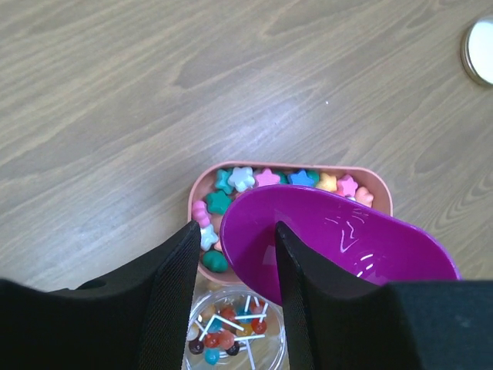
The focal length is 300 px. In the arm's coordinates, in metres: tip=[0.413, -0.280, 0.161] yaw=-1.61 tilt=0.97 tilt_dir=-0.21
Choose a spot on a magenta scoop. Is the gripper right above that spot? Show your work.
Magenta scoop: at (377, 247)
Where the gripper would land: (235, 226)
Error right in the picture ≈ 0.070 m
Error up in the picture ≈ -0.010 m
Picture right, in the arm's axes = (cos(yaw), sin(yaw)) = (cos(-1.61), sin(-1.61)) = (-0.039, -0.999)
Picture up, in the arm's axes = (-sin(yaw), cos(yaw)) = (0.999, -0.039)
Move = error right × picture right + error up × picture up = 0.070 × (-0.039, -0.999) + (-0.010) × (0.999, -0.039) = (-0.013, -0.070) m
Target = tip + move = (0.413, -0.280) + (-0.013, -0.070) = (0.400, -0.350) m
Length of the move = √((-0.013)² + (-0.070)²) = 0.071 m
Lined up (within 0.02 m)? 0.071 ≥ 0.02, so no
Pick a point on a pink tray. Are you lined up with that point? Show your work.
Pink tray: at (365, 177)
Where the gripper would land: (235, 226)
Error right in the picture ≈ 0.150 m
Error up in the picture ≈ 0.039 m
Picture right, in the arm's axes = (cos(yaw), sin(yaw)) = (cos(-1.61), sin(-1.61)) = (-0.039, -0.999)
Picture up, in the arm's axes = (-sin(yaw), cos(yaw)) = (0.999, -0.039)
Move = error right × picture right + error up × picture up = 0.150 × (-0.039, -0.999) + 0.039 × (0.999, -0.039) = (0.033, -0.151) m
Target = tip + move = (0.413, -0.280) + (0.033, -0.151) = (0.446, -0.431) m
Length of the move = √(0.033² + (-0.151)²) = 0.155 m
Lined up (within 0.02 m)? 0.155 ≥ 0.02, so no
